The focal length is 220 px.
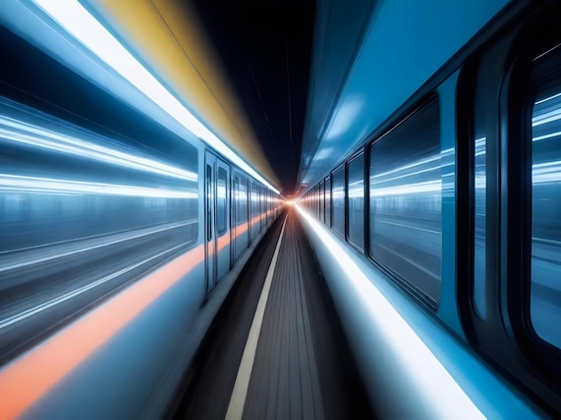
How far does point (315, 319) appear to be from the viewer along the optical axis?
2.48m

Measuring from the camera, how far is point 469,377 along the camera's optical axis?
0.78 meters

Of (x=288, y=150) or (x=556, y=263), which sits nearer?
(x=556, y=263)

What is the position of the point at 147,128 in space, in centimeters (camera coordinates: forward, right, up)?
(144, -90, 55)

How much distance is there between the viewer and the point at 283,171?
25.2 ft

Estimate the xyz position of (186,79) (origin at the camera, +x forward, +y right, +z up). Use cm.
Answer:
(188, -83, 114)

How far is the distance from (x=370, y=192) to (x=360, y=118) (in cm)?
69

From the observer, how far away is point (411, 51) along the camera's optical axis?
110cm

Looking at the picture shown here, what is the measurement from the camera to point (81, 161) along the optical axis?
0.90m

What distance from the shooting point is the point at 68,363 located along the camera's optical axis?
32.1 inches

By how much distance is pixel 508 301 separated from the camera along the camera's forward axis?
67 centimetres

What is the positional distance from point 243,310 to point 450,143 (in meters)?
2.63

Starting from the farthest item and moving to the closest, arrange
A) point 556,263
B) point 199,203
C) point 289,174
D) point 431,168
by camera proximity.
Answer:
point 289,174 → point 199,203 → point 431,168 → point 556,263

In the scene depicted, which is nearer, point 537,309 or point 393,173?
point 537,309

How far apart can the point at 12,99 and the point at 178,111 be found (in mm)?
1245

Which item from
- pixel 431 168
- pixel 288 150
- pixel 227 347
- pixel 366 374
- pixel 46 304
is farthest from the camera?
pixel 288 150

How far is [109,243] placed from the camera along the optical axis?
1.07 metres

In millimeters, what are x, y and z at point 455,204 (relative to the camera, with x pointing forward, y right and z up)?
(856, 677, 21)

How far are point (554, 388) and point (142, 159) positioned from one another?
194cm

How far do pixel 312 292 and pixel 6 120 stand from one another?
10.7 ft

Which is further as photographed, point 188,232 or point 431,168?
point 188,232

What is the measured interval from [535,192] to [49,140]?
5.23ft

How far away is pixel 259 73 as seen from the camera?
1.84m
